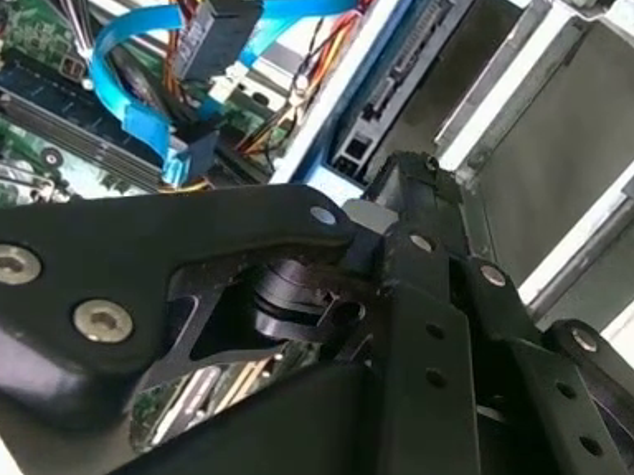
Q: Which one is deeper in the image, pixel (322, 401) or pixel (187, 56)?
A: Pixel (187, 56)
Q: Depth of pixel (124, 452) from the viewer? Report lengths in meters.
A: 0.071 m
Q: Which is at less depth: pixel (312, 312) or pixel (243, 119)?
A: Pixel (312, 312)
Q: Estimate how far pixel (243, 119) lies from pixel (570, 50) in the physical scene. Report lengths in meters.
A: 0.164 m
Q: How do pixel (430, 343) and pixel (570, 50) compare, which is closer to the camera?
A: Pixel (430, 343)
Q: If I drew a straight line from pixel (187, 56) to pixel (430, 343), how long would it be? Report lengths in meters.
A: 0.096 m
